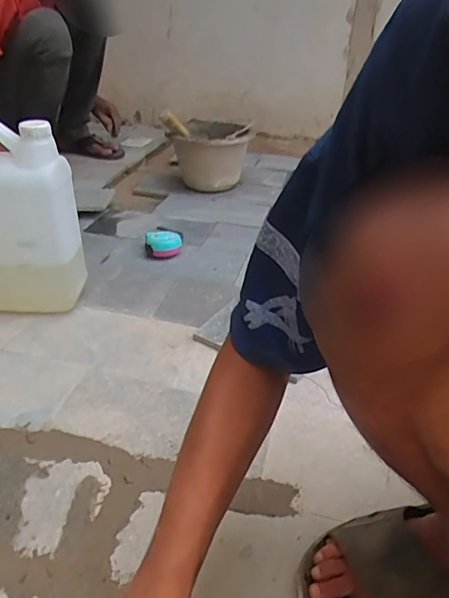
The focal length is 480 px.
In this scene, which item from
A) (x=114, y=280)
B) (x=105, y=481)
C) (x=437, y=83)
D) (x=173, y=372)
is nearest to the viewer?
(x=437, y=83)

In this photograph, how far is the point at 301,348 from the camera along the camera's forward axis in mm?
386

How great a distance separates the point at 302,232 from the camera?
0.324 metres

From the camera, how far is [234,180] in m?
1.411

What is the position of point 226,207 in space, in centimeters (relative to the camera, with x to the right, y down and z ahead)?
(0.5, -24.7, 130.6)

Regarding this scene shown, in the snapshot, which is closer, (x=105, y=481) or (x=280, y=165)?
(x=105, y=481)

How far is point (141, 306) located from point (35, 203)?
259 mm

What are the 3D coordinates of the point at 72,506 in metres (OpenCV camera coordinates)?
(-0.176, 0.240, 0.557)

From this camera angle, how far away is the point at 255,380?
405 mm

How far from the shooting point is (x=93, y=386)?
2.344 feet

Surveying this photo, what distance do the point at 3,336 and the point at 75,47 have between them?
0.941 metres

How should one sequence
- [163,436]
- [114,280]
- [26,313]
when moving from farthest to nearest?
[114,280]
[26,313]
[163,436]

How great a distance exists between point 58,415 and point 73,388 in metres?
0.052

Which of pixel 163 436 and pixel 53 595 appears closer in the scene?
pixel 53 595

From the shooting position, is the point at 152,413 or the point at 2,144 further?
the point at 2,144

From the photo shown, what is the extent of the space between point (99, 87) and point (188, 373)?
49.95 inches

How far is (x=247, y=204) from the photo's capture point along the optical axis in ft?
4.384

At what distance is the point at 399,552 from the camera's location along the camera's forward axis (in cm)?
46.6

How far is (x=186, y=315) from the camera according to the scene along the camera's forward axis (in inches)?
34.33

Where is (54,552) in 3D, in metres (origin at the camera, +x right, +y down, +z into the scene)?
(-0.181, 0.271, 0.514)

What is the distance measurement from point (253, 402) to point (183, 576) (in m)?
0.137

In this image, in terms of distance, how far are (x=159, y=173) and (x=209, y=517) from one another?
136.2cm

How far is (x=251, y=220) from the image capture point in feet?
4.072
